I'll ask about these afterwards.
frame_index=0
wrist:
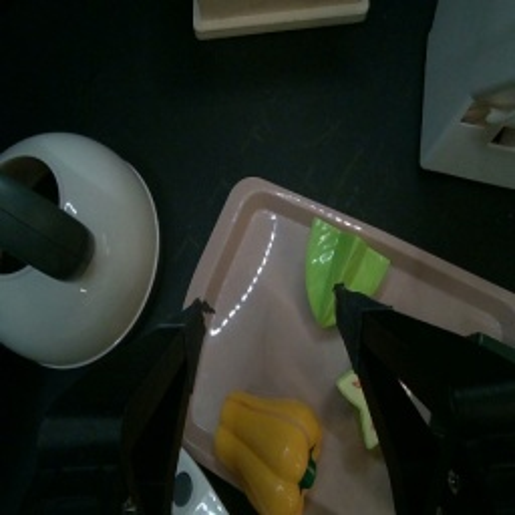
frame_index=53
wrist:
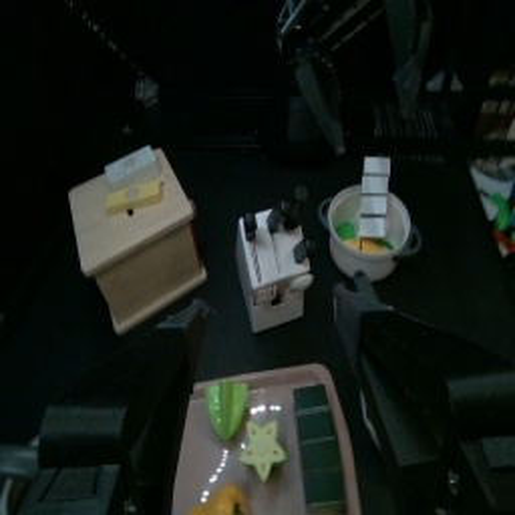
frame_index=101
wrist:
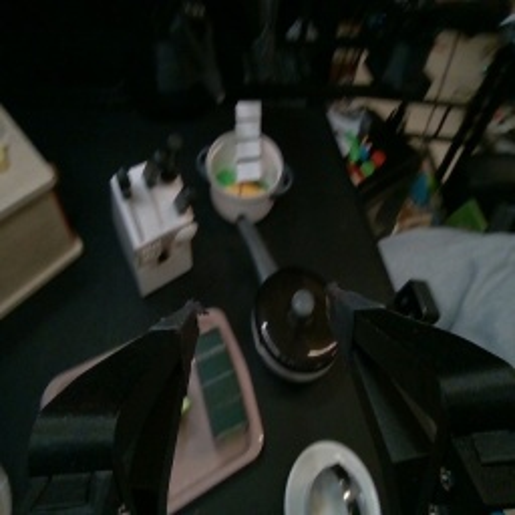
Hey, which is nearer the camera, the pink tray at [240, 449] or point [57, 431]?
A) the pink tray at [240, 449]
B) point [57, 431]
B) point [57, 431]
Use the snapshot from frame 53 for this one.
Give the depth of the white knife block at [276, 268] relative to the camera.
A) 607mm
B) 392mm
B) 392mm
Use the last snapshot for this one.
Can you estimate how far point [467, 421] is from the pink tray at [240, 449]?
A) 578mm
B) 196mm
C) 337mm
C) 337mm
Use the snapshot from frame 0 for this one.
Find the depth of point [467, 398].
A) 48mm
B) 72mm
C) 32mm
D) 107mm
B) 72mm
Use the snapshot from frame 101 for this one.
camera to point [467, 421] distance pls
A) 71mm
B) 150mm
A) 71mm
